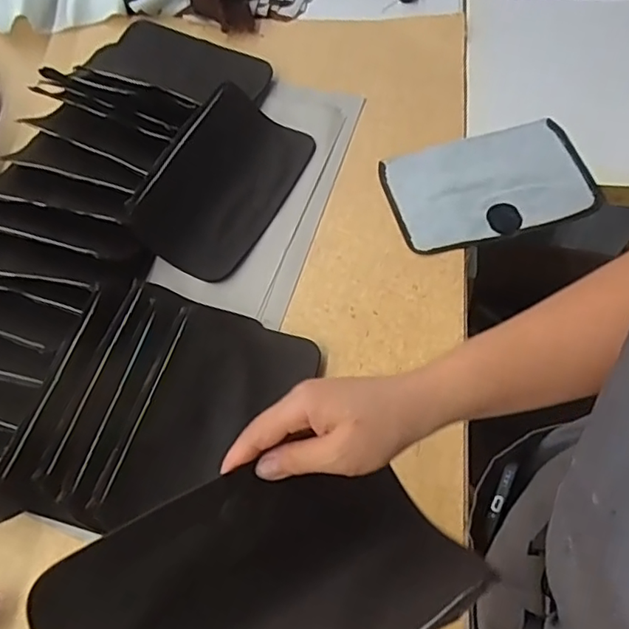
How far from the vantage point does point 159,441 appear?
51.0 centimetres

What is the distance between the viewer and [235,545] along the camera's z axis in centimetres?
31.3

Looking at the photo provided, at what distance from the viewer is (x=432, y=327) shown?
57.3 centimetres

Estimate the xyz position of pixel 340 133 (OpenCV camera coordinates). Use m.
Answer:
(0.032, -0.220, 0.695)

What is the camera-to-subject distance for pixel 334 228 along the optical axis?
639 millimetres

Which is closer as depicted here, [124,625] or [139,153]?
[124,625]

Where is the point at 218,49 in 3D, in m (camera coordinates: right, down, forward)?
(-0.126, -0.350, 0.755)

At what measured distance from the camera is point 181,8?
785 mm

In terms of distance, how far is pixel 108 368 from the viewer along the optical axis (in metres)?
0.532

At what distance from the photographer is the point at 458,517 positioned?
495mm

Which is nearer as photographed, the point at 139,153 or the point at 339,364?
the point at 339,364

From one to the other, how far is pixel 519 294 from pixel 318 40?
0.638 meters

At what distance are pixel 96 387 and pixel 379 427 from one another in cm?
30.8

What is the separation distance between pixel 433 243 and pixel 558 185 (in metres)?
0.160

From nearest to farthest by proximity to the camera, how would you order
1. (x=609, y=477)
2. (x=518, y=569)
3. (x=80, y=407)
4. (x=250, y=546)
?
1. (x=609, y=477)
2. (x=250, y=546)
3. (x=518, y=569)
4. (x=80, y=407)

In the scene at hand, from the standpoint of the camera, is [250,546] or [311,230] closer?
[250,546]

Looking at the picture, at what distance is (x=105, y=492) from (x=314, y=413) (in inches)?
10.00

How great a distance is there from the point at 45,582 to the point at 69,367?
11.00 inches

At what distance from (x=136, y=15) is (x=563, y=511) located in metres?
0.804

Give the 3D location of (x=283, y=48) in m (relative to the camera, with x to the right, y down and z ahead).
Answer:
(-0.041, -0.347, 0.748)

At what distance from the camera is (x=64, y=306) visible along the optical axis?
1.822 ft

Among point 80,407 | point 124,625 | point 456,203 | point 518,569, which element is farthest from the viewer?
point 456,203

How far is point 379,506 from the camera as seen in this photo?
362 millimetres
